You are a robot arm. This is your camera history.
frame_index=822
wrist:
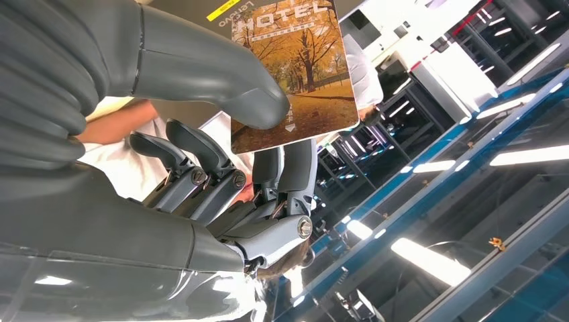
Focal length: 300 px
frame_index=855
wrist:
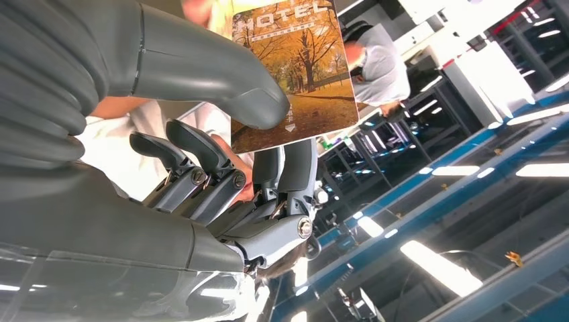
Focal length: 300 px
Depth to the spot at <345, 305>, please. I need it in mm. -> 2256 mm
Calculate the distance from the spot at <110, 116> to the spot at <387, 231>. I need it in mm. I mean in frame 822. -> 4079 mm
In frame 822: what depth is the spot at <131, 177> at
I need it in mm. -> 630 mm
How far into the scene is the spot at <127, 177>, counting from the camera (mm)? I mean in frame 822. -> 627 mm
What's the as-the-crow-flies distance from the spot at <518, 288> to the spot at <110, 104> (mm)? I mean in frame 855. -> 2709 mm
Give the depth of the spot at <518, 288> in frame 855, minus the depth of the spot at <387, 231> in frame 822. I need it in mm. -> -2041 mm
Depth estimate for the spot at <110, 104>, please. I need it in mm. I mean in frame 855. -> 605 mm
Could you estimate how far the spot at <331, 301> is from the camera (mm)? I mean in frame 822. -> 2359 mm
